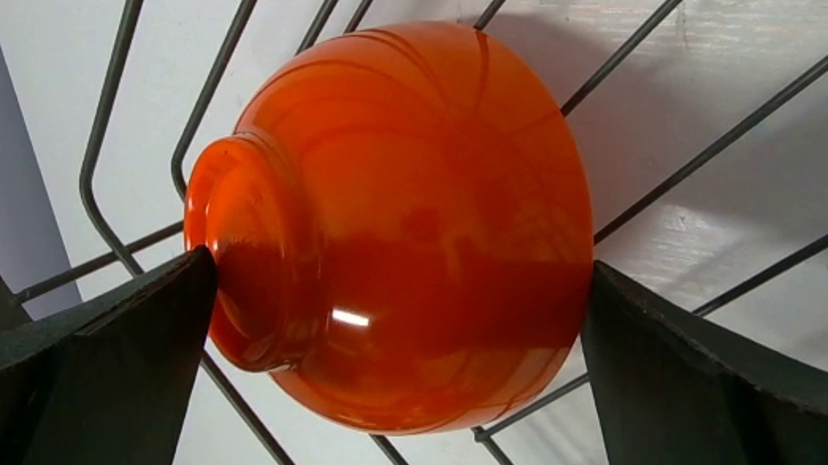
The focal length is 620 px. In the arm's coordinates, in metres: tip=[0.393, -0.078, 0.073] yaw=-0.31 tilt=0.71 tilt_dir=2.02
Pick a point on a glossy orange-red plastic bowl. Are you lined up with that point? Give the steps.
Glossy orange-red plastic bowl: pixel (389, 208)
Where the gripper would land if it went straight down: (396, 269)
Offset right in the picture ≈ 0.012 m
Offset up in the picture ≈ 0.026 m
Picture right, in the arm's axes = (cos(yaw), sin(yaw)) = (cos(-0.31), sin(-0.31)) = (0.952, -0.305)
Picture up, in the arm's axes = (-sin(yaw), cos(yaw)) = (0.305, 0.952)
Move = offset right × picture right + offset up × picture up = 0.012 × (0.952, -0.305) + 0.026 × (0.305, 0.952) = (0.019, 0.021) m
Goal = tip + move = (0.393, -0.078) + (0.019, 0.021) = (0.412, -0.057) m
Length of the move = √(0.019² + 0.021²) = 0.028 m
Lined up (within 0.02 m)? 0.028 ≥ 0.02, so no
